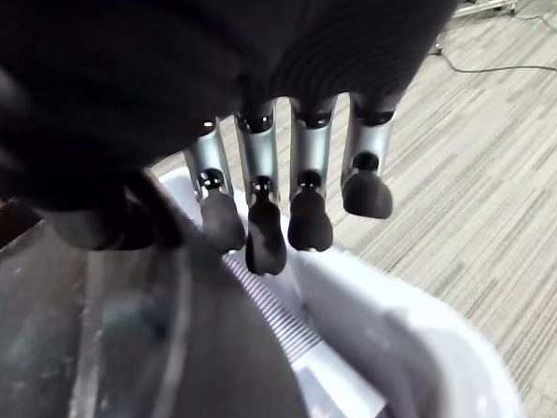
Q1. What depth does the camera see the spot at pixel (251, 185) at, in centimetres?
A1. 13.0 cm.

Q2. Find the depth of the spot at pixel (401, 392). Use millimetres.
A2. 153 mm.

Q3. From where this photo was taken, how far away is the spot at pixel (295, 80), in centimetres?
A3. 7.3 cm.

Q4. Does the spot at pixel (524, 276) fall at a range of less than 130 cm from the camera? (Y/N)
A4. Y.

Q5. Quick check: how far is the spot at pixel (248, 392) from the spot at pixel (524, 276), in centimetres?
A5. 71.0 cm.

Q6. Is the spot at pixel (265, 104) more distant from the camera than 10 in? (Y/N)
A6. N.

